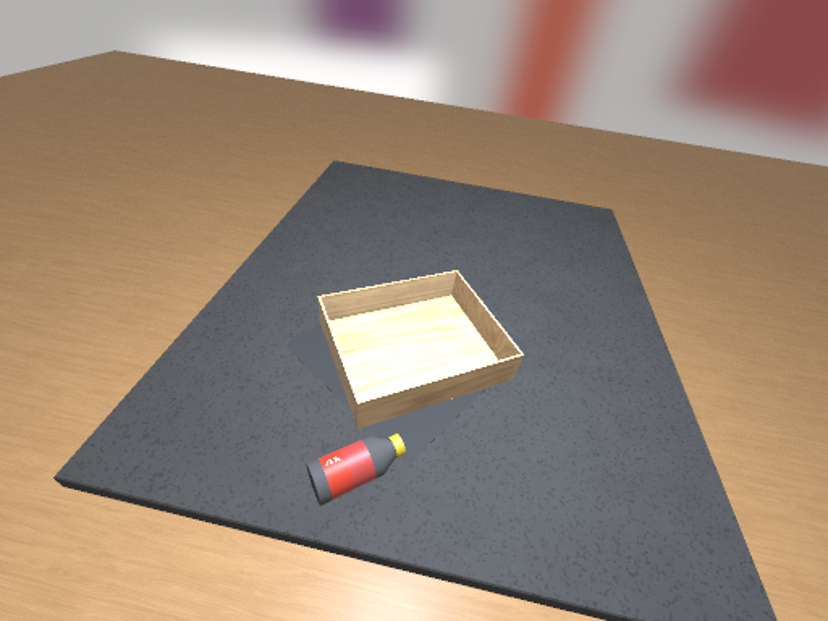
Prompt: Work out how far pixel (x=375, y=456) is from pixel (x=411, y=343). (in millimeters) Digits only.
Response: 252

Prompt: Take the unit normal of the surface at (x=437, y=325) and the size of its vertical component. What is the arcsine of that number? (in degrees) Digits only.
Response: 90

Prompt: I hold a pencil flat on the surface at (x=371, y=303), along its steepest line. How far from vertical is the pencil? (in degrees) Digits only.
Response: 1

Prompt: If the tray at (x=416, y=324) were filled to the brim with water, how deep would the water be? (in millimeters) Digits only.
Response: 62

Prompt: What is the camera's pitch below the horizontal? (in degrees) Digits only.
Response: 42

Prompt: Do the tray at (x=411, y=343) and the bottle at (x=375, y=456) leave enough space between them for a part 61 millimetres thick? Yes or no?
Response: no

